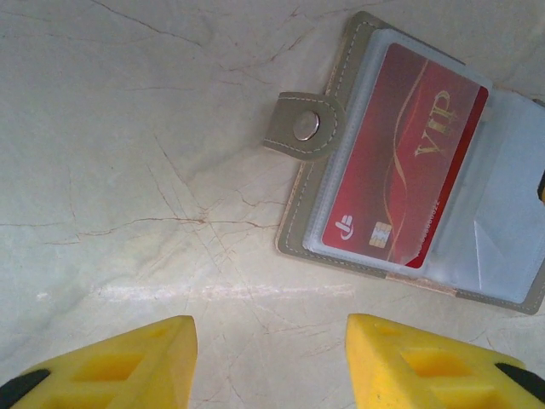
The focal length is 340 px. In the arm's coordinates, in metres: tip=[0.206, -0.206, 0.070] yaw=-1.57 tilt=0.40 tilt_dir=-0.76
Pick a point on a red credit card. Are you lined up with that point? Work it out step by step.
Red credit card: at (424, 108)
Going straight down, the gripper lands at: (233, 267)
Error right in the picture ≈ 0.079 m
Error up in the picture ≈ 0.067 m
Picture right, in the arm's axes = (cos(yaw), sin(yaw)) = (cos(-1.57), sin(-1.57)) = (0.001, -1.000)
Picture up, in the arm's axes = (-sin(yaw), cos(yaw)) = (1.000, 0.001)
Move = error right × picture right + error up × picture up = 0.079 × (0.001, -1.000) + 0.067 × (1.000, 0.001) = (0.067, -0.079) m
Goal = tip + move = (0.206, -0.206) + (0.067, -0.079) = (0.273, -0.285) m
Distance to move = √(0.067² + (-0.079)²) = 0.104 m
Lined up (within 0.02 m)? 0.104 ≥ 0.02, so no
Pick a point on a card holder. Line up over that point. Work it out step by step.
Card holder: at (489, 238)
Going straight down, the gripper lands at: (233, 267)
Error right in the picture ≈ 0.125 m
Error up in the picture ≈ 0.007 m
Picture right, in the arm's axes = (cos(yaw), sin(yaw)) = (cos(-1.57), sin(-1.57)) = (0.001, -1.000)
Picture up, in the arm's axes = (-sin(yaw), cos(yaw)) = (1.000, 0.001)
Move = error right × picture right + error up × picture up = 0.125 × (0.001, -1.000) + 0.007 × (1.000, 0.001) = (0.007, -0.125) m
Goal = tip + move = (0.206, -0.206) + (0.007, -0.125) = (0.213, -0.331) m
Distance to move = √(0.007² + (-0.125)²) = 0.125 m
Lined up to begin with (within 0.02 m)? 0.125 ≥ 0.02, so no
